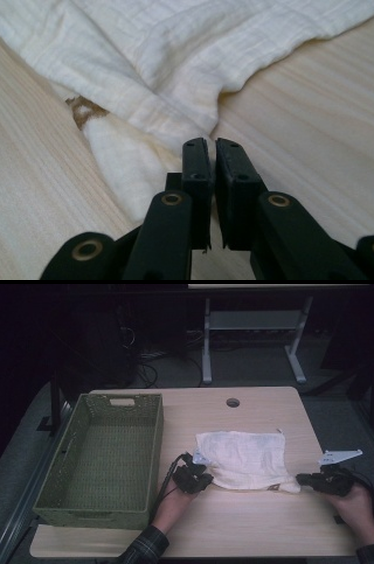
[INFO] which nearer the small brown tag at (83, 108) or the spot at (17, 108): the small brown tag at (83, 108)
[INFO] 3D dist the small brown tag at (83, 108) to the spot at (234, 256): 93 mm
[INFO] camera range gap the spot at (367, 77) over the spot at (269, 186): 22 mm
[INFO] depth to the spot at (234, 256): 104 mm
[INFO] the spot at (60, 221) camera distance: 117 mm
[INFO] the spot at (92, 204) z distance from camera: 119 mm
